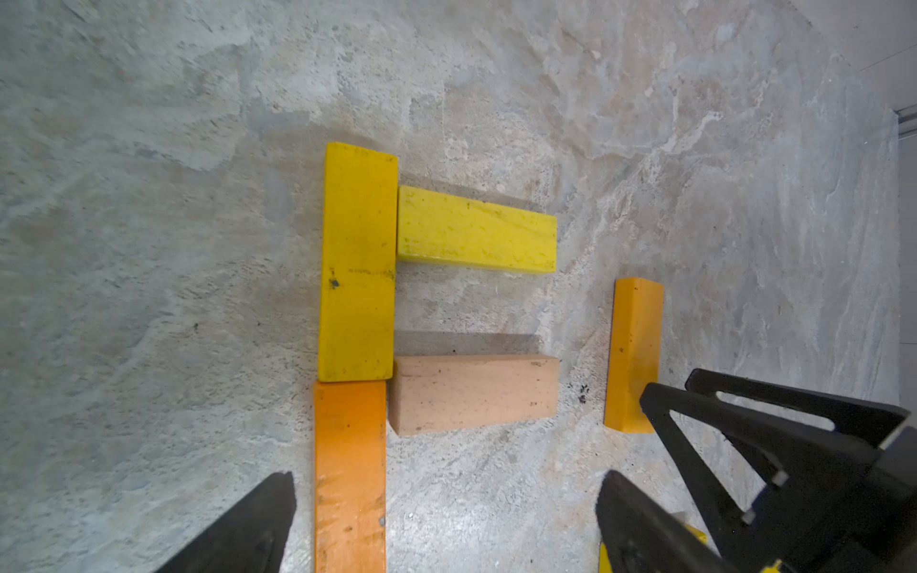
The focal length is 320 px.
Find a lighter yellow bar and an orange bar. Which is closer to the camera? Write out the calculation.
Lighter yellow bar: pixel (476, 230), depth ≈ 15.0 cm
Orange bar: pixel (350, 476), depth ≈ 12.7 cm
Compare the depths: 12.7 < 15.0
Closer: orange bar
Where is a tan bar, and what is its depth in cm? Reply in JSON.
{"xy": [474, 394], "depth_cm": 14.7}
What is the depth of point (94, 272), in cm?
10.6
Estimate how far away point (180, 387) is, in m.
0.12
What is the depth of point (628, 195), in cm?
21.4
